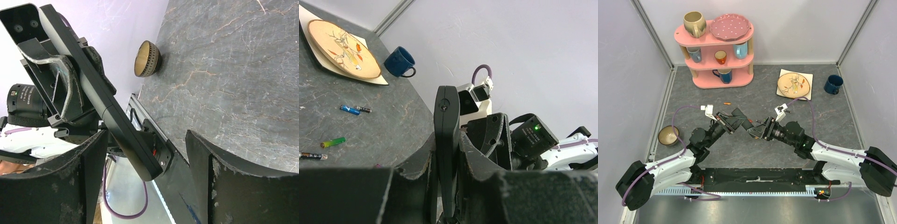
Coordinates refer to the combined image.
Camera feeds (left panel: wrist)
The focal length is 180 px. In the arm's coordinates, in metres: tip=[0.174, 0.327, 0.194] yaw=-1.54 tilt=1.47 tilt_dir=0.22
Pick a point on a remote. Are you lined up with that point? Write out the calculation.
Remote: at (98, 98)
Going straight down, the gripper lands at: (278, 155)
Offset right in the picture ≈ 0.017 m, after correcting for the viewing angle (in raw pixels, the point is left of the landing spot)
Offset up in the picture ≈ 0.013 m
Picture right, in the arm's axes = (cos(yaw), sin(yaw)) = (cos(-1.54), sin(-1.54)) = (0.031, -1.000)
Picture up, in the arm's axes = (-sin(yaw), cos(yaw)) = (1.000, 0.031)
Move = offset right · picture right + offset up · picture up = 0.017 · (0.031, -1.000) + 0.013 · (1.000, 0.031) = (0.014, -0.017) m
Target = tip + move = (0.174, 0.327) + (0.014, -0.017) = (0.188, 0.310) m
Length of the move = √(0.014² + (-0.017)²) = 0.022 m
Lined up (within 0.02 m)? 0.022 ≥ 0.02, so no
